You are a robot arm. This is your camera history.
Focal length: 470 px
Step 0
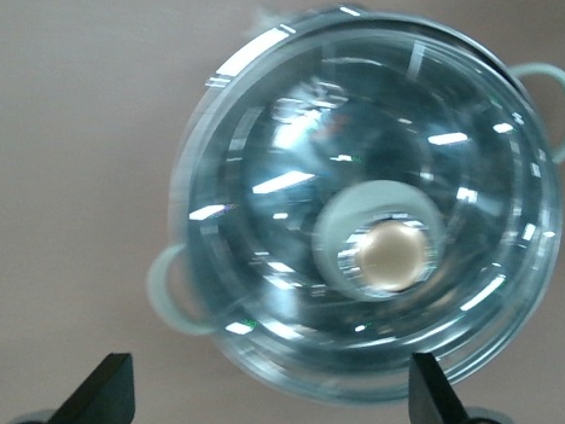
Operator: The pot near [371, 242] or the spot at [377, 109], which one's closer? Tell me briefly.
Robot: It looks like the pot near [371, 242] is nearer.
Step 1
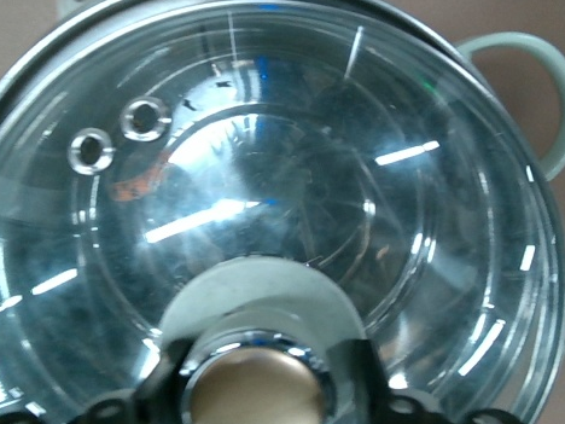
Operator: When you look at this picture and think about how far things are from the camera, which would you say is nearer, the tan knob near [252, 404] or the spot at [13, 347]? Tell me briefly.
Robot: That's the tan knob near [252, 404].
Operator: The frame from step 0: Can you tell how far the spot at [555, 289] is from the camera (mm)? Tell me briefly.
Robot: Roughly 458 millimeters.
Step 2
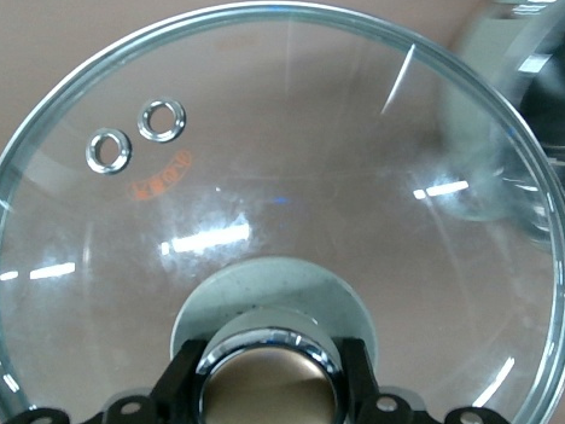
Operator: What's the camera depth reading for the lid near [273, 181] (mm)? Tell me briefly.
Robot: About 215 millimeters from the camera.
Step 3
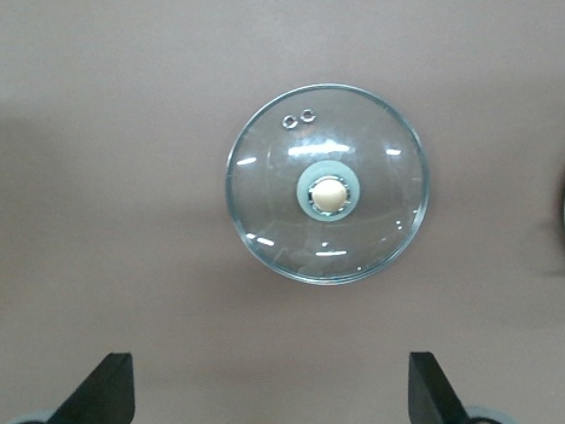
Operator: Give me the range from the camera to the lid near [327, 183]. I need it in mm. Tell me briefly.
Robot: About 532 millimeters.
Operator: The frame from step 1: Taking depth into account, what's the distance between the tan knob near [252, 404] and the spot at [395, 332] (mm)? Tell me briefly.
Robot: About 88 millimeters apart.
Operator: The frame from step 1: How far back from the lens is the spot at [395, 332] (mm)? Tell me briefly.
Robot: The spot at [395, 332] sits about 201 millimeters away.
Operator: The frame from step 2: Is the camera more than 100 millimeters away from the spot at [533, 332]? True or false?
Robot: True.
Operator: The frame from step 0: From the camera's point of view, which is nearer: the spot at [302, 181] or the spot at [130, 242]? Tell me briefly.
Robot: The spot at [302, 181], I think.
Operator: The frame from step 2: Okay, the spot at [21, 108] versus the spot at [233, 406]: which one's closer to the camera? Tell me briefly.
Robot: The spot at [233, 406].
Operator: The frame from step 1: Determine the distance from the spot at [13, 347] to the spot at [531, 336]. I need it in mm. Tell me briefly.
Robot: Looks like 211 millimeters.
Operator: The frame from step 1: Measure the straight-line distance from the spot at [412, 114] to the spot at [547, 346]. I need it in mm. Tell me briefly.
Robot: Best guess: 105 millimeters.
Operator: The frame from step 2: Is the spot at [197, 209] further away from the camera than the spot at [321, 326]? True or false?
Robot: True.
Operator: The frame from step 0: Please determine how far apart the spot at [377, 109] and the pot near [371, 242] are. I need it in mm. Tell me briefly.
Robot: That's roughly 123 millimeters.
